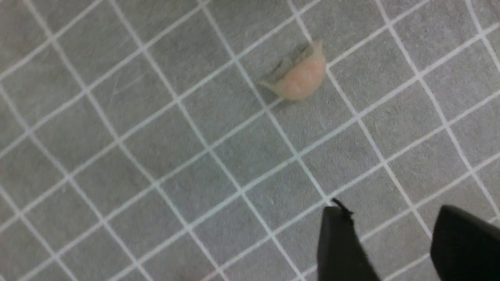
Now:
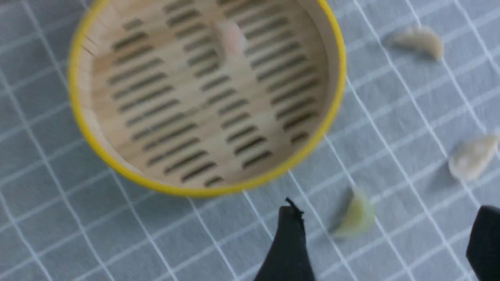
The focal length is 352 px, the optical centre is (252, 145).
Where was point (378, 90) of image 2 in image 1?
out of view
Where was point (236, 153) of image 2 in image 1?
out of view
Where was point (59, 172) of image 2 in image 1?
out of view
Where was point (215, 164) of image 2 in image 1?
out of view
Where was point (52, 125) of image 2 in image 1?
out of view
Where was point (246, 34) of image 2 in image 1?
out of view
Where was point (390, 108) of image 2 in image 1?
out of view
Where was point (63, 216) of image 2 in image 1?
out of view
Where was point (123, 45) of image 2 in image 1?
out of view
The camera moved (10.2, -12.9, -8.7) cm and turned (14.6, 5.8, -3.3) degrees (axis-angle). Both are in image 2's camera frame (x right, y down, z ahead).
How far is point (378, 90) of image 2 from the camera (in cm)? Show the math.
Match in image 1: out of view, so can't triangulate
Depth ~ 37.7 cm
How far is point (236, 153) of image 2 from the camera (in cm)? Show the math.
Match in image 1: out of view, so can't triangulate
Depth ~ 31.9 cm
